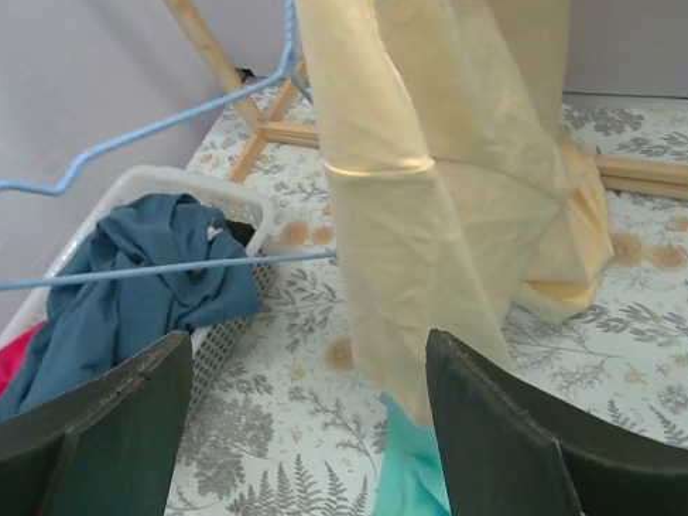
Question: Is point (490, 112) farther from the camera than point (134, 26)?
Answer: no

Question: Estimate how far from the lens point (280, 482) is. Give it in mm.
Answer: 530 mm

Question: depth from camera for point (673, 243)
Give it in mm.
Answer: 529 mm

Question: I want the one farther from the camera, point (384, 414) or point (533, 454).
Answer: point (384, 414)

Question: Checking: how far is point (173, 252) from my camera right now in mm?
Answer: 528 mm

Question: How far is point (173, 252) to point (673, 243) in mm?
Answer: 471 mm

